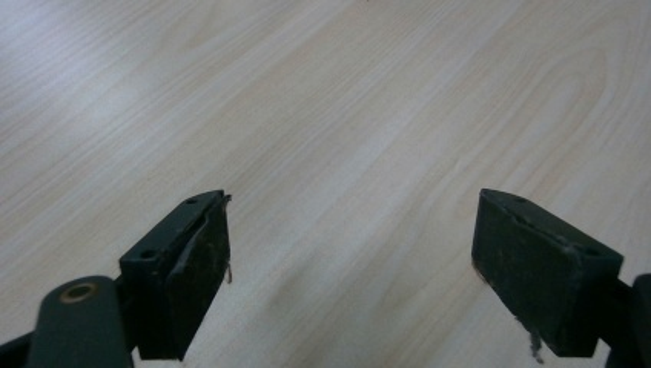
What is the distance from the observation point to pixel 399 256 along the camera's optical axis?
13.3cm

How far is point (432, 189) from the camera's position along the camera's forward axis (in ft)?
0.476

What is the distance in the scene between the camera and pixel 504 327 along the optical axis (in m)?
0.119

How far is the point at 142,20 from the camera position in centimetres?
21.5

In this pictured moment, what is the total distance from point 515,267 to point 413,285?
54mm

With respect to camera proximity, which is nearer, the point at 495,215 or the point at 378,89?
the point at 495,215

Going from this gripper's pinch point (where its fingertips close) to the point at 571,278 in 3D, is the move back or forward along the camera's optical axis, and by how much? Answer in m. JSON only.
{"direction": "back", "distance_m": 0.049}

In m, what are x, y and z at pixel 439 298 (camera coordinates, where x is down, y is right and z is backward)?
(0.043, 0.043, -0.125)

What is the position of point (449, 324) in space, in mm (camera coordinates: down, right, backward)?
(51, 45, -121)

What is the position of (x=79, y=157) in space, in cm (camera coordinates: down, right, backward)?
(-1.4, -12.6, -16.9)

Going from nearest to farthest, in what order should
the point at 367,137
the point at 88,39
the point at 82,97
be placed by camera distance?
the point at 367,137 < the point at 82,97 < the point at 88,39

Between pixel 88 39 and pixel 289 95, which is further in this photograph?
pixel 88 39

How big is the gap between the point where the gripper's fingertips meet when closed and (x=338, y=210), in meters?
0.031

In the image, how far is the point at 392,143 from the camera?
0.158 m

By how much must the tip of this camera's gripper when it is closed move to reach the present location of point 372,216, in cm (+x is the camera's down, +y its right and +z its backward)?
(0.6, 1.0, -2.8)

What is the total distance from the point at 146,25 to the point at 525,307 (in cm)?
24.8

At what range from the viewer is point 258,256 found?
138 mm

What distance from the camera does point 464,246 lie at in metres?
0.133

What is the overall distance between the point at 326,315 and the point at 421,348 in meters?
0.036

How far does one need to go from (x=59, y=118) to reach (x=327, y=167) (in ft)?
0.500

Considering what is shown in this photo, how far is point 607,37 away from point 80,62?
300 millimetres

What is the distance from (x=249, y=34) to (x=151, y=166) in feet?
0.323

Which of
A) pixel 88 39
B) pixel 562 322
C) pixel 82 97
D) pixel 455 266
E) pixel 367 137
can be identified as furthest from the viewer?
pixel 88 39

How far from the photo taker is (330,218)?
14.3cm

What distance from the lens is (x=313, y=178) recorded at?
152mm

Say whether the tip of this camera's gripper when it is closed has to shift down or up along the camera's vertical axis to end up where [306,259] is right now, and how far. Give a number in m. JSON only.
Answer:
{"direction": "down", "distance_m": 0.023}

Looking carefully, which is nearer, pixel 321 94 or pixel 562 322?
pixel 562 322
